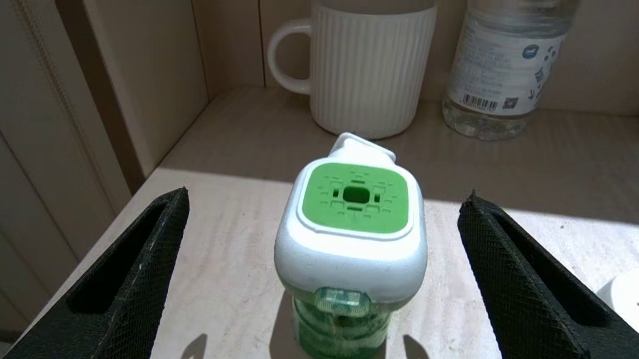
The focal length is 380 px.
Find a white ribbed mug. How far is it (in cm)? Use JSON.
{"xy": [370, 34], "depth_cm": 24.6}
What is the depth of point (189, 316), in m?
0.189
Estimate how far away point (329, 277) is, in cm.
11.7
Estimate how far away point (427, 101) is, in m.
0.348
